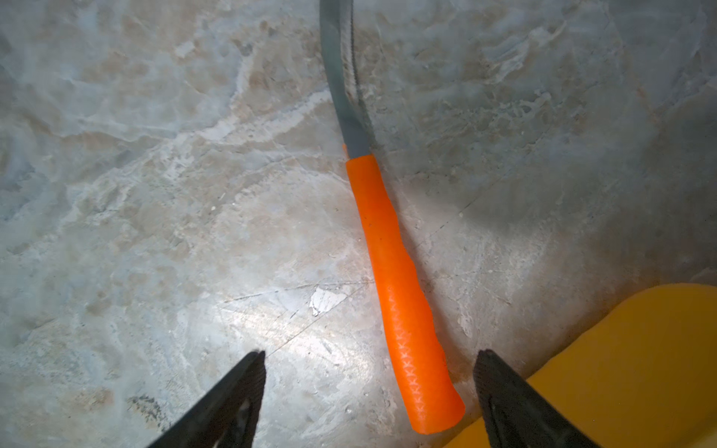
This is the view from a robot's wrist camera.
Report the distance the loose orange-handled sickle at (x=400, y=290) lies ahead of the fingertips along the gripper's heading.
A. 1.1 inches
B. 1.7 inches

B.

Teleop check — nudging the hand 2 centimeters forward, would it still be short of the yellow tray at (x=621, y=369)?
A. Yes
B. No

B.

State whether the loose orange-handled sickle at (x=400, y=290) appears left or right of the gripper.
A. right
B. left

A.

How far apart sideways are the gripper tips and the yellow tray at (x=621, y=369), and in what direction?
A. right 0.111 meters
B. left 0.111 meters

A.

